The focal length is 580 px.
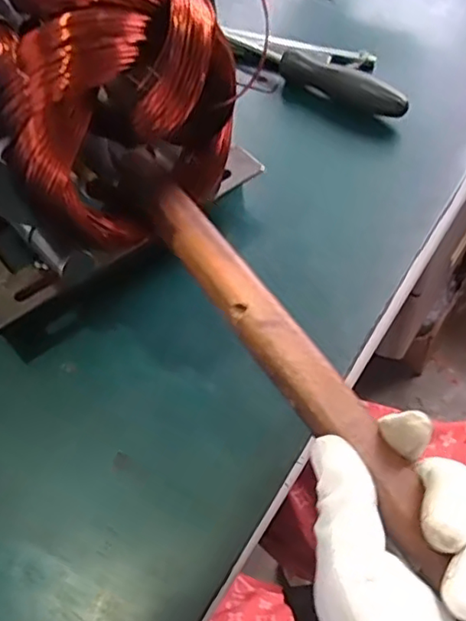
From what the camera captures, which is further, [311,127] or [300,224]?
[311,127]

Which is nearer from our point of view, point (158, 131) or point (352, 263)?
point (158, 131)

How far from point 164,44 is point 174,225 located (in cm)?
7.3

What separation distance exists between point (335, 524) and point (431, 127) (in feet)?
1.15

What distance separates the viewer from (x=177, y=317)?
35.3cm

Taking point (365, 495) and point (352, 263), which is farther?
point (352, 263)

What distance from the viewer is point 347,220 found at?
0.42m

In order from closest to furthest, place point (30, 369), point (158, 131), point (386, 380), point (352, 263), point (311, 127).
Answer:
point (158, 131) → point (30, 369) → point (352, 263) → point (311, 127) → point (386, 380)

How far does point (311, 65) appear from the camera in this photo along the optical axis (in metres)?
0.48

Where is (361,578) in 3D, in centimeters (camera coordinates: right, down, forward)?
(4.6, 9.6, 19.0)

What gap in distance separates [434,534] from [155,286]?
0.23 metres

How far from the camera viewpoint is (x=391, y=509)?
0.692ft

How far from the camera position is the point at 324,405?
236 millimetres

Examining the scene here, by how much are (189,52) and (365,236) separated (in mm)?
196

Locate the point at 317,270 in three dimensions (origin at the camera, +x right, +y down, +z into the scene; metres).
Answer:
(0.056, -0.022, 0.387)

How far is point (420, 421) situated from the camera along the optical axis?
0.22 m

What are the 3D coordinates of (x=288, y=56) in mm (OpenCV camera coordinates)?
(44, -181, 481)

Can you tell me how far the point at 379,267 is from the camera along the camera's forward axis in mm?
389

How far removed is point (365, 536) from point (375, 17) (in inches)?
18.99

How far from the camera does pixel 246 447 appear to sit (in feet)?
1.05

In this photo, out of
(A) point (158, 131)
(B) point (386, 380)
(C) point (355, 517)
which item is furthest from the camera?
(B) point (386, 380)

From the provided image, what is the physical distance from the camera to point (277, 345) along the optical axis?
9.95 inches

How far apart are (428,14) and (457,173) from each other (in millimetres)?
186
